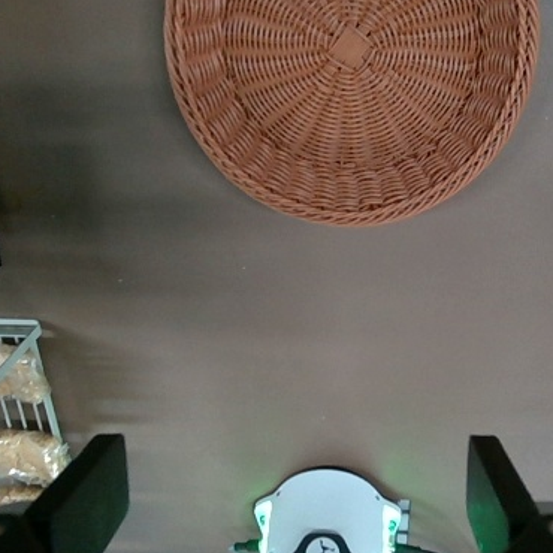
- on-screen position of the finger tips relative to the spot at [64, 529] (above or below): Above.
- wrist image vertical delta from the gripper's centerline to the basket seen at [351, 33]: 18.6 cm up.
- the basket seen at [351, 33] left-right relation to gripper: Right.
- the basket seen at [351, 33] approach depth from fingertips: 36.1 cm.
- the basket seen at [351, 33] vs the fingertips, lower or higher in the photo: Higher.
